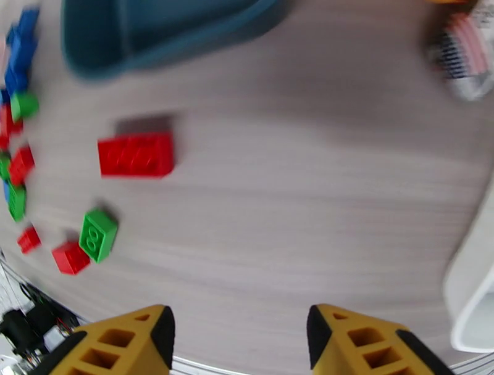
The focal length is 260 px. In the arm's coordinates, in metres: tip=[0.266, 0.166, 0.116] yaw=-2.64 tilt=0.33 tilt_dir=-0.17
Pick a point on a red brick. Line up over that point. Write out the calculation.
Red brick: pixel (136, 154)
Spot straight below the gripper: (286, 219)
Gap right in the image ≈ -0.107 m
Gap up in the image ≈ 0.050 m
Image right, in the arm's axes = (cos(yaw), sin(yaw)) = (cos(-2.64), sin(-2.64)) = (-0.877, -0.481)
Image up, in the arm's axes = (-sin(yaw), cos(yaw)) = (0.481, -0.877)
Move = gap right × image right + gap up × image up = -0.107 × (-0.877, -0.481) + 0.050 × (0.481, -0.877) = (0.118, 0.008) m
New position = tip + move = (0.266, 0.166) + (0.118, 0.008) = (0.384, 0.174) m
Distance to move = √(0.118² + 0.008²) = 0.118 m
Lined up before moving (within 0.02 m)? 0.118 ≥ 0.02, so no
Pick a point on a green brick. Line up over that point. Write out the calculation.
Green brick: pixel (97, 234)
Spot straight below the gripper: (286, 219)
Gap right in the image ≈ -0.172 m
Gap up in the image ≈ -0.027 m
Image right, in the arm's axes = (cos(yaw), sin(yaw)) = (cos(-2.64), sin(-2.64)) = (-0.877, -0.481)
Image up, in the arm's axes = (-sin(yaw), cos(yaw)) = (0.481, -0.877)
Move = gap right × image right + gap up × image up = -0.172 × (-0.877, -0.481) + (-0.027) × (0.481, -0.877) = (0.138, 0.106) m
New position = tip + move = (0.266, 0.166) + (0.138, 0.106) = (0.404, 0.272) m
Distance to move = √(0.138² + 0.106²) = 0.174 m
Lined up before moving (within 0.02 m)? 0.174 ≥ 0.02, so no
